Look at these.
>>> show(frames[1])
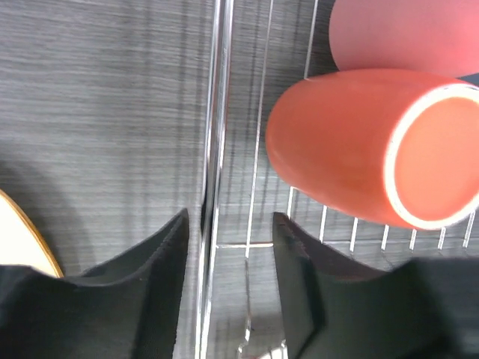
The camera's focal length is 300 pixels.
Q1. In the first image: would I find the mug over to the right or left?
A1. Right.

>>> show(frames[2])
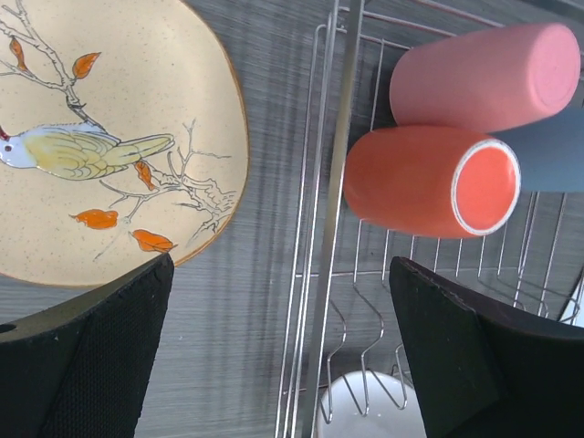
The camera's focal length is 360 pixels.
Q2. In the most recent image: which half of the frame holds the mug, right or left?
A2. Right.

